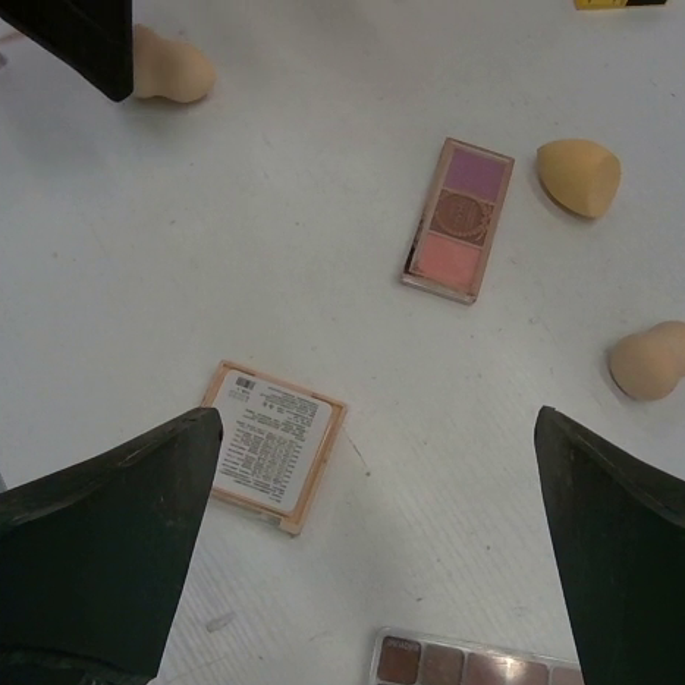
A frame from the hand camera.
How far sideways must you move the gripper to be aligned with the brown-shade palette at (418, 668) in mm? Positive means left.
-15

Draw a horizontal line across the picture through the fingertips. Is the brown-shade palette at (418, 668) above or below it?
below

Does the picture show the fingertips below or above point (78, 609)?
above

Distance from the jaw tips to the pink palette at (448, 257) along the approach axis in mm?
182

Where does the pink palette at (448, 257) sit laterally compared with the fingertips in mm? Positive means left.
-33

